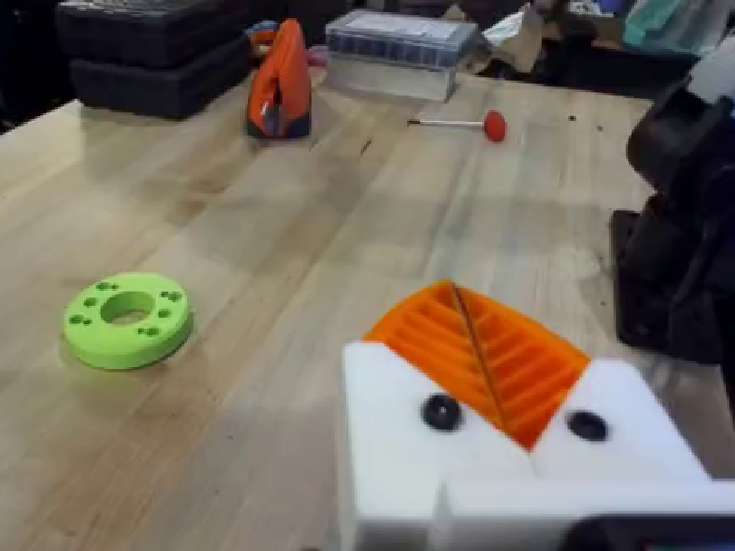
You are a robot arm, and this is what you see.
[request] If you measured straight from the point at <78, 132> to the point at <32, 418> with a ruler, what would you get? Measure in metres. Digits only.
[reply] 0.456
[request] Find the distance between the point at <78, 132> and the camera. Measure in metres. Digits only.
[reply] 0.667
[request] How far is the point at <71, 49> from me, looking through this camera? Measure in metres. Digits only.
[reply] 0.693
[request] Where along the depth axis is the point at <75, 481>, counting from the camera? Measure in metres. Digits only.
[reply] 0.300
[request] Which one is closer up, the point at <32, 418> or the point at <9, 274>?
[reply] point at <32, 418>
